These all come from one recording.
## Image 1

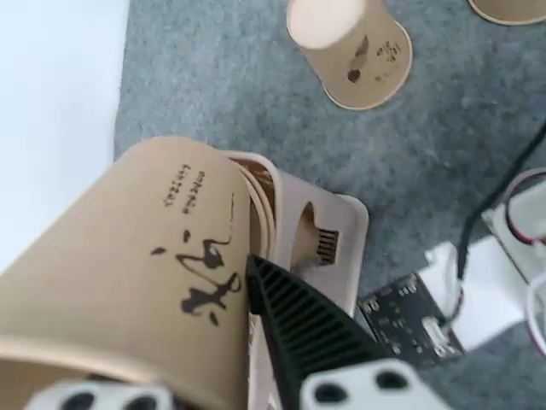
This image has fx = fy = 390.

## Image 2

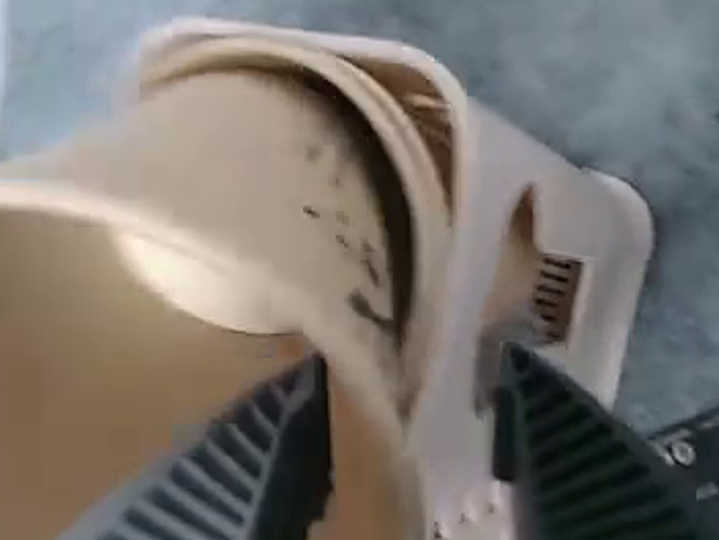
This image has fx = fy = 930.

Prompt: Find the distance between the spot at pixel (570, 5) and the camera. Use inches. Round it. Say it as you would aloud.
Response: Twelve inches.

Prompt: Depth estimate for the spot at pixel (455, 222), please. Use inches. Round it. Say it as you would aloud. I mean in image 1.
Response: Eleven inches.

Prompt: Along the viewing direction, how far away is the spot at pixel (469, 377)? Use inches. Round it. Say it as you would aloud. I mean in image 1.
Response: Eleven inches.

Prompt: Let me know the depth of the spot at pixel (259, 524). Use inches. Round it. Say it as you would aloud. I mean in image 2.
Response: Four inches.

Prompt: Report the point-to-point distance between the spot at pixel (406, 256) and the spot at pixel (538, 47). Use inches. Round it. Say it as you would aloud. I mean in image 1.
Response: Seven inches.

